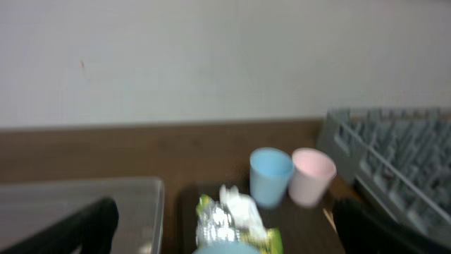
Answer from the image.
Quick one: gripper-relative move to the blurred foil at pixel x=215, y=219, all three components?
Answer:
Left: 18 mm / down: 210 mm / forward: 184 mm.
